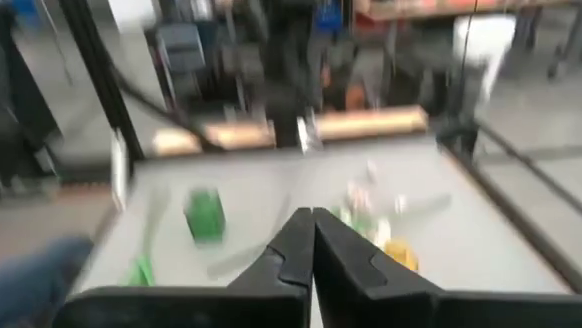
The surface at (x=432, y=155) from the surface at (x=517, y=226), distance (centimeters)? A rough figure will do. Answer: 23
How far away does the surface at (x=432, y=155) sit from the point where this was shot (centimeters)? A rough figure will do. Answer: 72
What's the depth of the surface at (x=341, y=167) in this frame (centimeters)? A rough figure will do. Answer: 71
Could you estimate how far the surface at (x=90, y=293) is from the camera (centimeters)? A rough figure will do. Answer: 3
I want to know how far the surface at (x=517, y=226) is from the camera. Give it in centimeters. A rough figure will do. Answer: 54
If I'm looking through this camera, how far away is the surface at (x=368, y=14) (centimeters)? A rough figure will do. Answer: 291
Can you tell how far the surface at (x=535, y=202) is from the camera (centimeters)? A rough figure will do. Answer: 180
